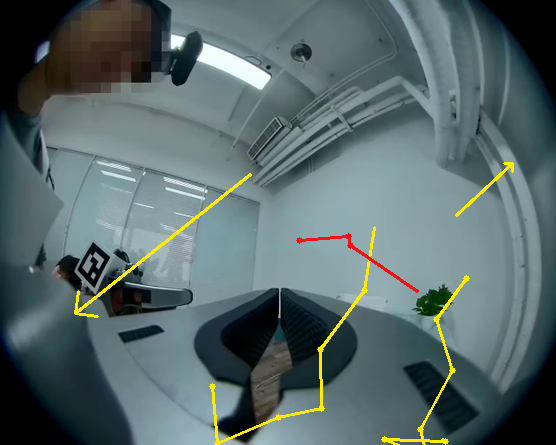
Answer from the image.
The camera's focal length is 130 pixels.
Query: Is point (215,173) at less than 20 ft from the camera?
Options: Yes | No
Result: Yes
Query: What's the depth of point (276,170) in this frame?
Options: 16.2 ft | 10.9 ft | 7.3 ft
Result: 7.3 ft
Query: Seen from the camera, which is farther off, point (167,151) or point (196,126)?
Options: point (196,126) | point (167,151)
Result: point (196,126)
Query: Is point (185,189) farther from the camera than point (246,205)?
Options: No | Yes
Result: No
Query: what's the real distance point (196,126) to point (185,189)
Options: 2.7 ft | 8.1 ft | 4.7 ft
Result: 4.7 ft
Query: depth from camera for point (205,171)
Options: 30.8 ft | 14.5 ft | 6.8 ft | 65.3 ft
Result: 6.8 ft
